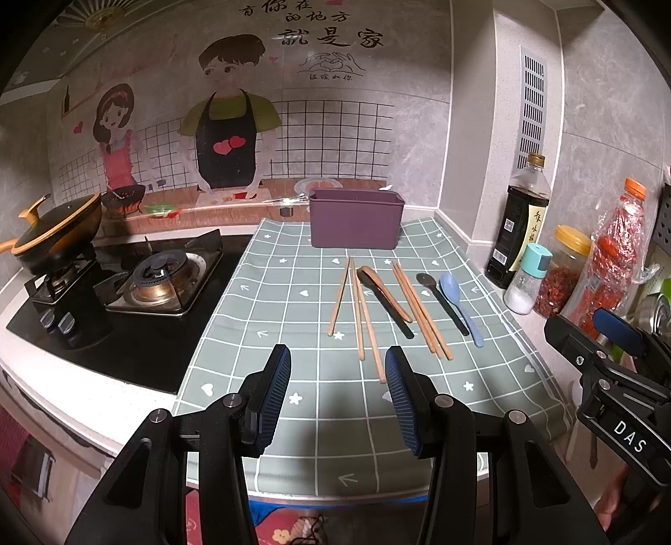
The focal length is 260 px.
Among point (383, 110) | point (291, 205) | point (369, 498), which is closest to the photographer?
point (369, 498)

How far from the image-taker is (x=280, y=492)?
0.526ft

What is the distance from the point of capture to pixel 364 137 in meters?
0.53

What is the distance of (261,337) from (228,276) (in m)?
0.17

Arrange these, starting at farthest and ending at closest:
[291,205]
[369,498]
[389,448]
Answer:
1. [291,205]
2. [389,448]
3. [369,498]

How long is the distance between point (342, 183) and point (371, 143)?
0.407 ft

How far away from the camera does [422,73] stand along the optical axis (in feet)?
1.41

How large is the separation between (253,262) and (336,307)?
197 mm

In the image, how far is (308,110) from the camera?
49.0 centimetres

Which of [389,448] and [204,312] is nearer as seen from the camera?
[389,448]

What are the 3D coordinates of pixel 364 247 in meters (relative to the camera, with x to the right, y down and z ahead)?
(0.058, -0.073, 0.534)

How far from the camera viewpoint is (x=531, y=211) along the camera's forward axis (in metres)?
0.34

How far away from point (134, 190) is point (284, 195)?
0.47 metres

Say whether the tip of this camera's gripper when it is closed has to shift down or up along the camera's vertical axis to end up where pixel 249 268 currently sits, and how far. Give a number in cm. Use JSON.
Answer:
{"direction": "up", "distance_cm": 6.1}

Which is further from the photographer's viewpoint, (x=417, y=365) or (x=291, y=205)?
(x=291, y=205)

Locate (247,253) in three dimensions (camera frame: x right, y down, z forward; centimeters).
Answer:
(-17.7, -6.0, 48.9)

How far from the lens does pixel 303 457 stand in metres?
0.19

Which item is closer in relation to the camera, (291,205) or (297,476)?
(297,476)

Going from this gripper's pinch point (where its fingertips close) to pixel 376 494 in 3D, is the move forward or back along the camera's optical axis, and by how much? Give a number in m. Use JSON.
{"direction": "forward", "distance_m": 0.031}

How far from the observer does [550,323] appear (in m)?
0.12

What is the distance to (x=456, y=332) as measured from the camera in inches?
13.20

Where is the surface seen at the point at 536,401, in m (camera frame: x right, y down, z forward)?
(0.239, 0.141, 0.215)

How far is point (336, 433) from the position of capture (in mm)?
216

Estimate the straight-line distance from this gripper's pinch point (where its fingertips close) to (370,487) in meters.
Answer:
0.15

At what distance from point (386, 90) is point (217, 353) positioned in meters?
0.61

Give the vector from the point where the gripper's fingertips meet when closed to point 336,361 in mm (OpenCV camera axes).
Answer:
(0, 57, 164)

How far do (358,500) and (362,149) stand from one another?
63.4 cm
